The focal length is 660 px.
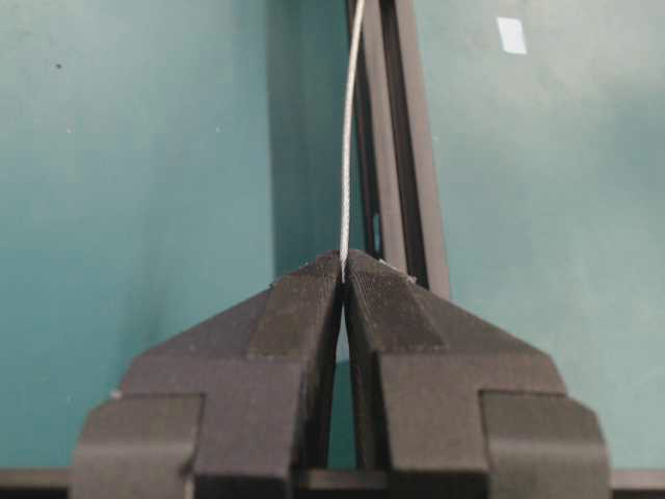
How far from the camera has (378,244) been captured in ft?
0.644

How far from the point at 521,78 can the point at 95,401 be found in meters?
0.206

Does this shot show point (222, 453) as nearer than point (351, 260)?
Yes

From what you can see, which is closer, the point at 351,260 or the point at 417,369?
the point at 417,369

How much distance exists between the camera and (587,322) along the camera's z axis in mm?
239

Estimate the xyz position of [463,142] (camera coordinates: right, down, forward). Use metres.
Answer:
(0.055, -0.040, 0.257)

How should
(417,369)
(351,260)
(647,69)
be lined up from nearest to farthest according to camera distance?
(417,369), (351,260), (647,69)

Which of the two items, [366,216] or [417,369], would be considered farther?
[366,216]

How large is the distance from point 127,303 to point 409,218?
0.301ft

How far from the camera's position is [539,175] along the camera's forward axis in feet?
0.850

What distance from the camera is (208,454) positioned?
0.233 feet

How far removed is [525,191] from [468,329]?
0.162m

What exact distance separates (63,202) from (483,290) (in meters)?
0.146

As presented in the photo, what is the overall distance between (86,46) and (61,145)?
41 millimetres

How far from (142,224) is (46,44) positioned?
77 millimetres

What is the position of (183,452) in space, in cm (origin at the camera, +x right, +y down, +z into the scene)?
(-1.4, 2.1, 6.7)

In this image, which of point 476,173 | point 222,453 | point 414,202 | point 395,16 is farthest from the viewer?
point 476,173

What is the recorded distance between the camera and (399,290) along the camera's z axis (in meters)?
0.132

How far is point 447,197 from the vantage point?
247mm

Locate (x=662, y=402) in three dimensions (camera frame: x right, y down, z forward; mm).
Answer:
(121, 56, 233)

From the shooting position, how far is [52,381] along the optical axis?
194 millimetres

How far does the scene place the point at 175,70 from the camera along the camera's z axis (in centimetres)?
24.1

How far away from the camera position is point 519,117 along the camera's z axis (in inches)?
10.53
